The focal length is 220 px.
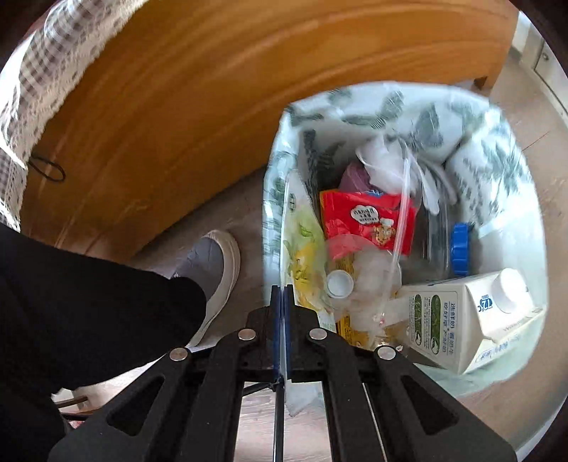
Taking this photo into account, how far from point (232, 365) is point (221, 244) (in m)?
0.338

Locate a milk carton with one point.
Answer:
(465,316)

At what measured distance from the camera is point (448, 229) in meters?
0.179

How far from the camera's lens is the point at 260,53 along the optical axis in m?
0.162

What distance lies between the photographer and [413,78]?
0.799 ft

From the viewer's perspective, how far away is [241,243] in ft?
1.356

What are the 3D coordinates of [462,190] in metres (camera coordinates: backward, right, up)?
(-0.173, 0.193, 0.049)

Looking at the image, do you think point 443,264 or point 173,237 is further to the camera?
point 173,237

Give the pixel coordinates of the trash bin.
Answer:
(390,103)

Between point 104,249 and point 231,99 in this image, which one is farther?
point 104,249

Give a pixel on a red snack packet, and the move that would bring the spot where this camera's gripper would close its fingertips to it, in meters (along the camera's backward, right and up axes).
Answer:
(365,220), offset (-0.074, 0.080, 0.051)

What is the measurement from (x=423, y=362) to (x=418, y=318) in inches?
1.72

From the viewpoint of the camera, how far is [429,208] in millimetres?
170

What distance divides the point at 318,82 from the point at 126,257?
0.541 metres

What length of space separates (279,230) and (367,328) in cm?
13.5

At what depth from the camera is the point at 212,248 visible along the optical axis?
1.264 ft

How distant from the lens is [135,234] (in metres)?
0.371

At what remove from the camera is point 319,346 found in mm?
74

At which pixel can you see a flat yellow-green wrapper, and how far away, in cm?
(302, 248), 17.4 cm

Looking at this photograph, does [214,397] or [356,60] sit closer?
[214,397]

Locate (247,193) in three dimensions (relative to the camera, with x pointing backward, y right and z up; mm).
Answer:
(-428, -71, 85)
